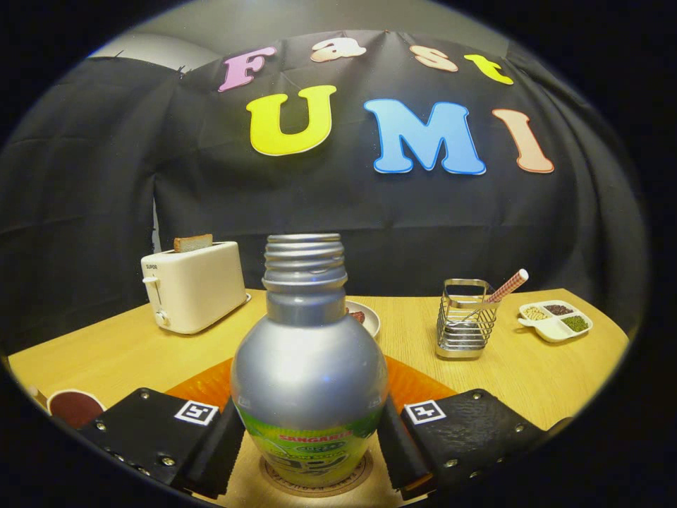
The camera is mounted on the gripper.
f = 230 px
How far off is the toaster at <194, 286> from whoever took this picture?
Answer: From where the picture was taken, the toaster at <194, 286> is about 34.8 cm away.
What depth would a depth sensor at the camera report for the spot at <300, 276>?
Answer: Looking through the camera, the spot at <300, 276> is about 7.5 cm away.
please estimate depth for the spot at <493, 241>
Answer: In camera coordinates, the spot at <493, 241> has a depth of 51.3 cm.
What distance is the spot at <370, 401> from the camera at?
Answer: The range from the camera to the spot at <370, 401> is 6.9 cm.
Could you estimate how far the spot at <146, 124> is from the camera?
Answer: Seen from the camera, the spot at <146, 124> lies at a depth of 59.4 cm.
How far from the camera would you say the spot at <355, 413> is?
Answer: The camera is separated from the spot at <355, 413> by 6.4 cm.
